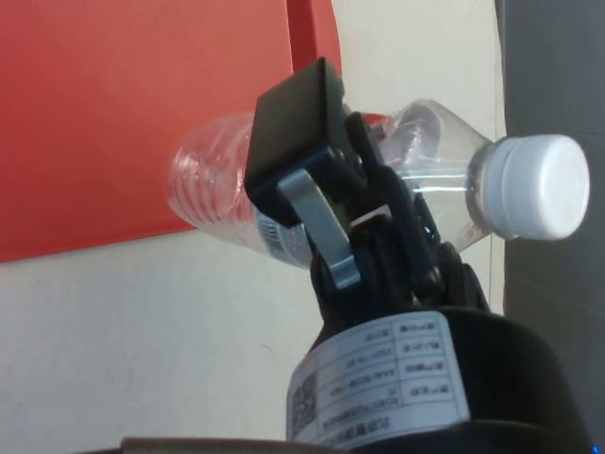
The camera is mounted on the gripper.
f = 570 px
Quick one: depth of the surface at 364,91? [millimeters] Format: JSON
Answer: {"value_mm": 553}
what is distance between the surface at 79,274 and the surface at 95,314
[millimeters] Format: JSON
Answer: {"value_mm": 39}
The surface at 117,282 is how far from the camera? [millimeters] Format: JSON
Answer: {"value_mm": 516}
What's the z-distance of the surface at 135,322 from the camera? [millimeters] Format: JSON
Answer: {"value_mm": 529}
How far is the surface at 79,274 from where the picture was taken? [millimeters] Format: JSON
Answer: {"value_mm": 504}
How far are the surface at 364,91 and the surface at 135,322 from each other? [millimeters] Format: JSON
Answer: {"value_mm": 305}
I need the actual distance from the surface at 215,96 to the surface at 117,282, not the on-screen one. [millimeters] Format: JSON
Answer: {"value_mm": 186}
